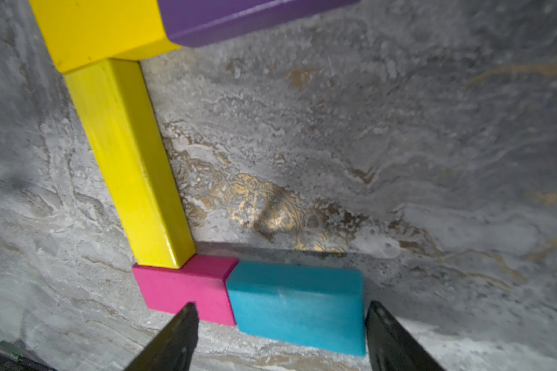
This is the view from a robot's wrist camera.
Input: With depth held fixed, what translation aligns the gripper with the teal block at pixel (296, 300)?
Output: right: 5 mm, up: 6 mm
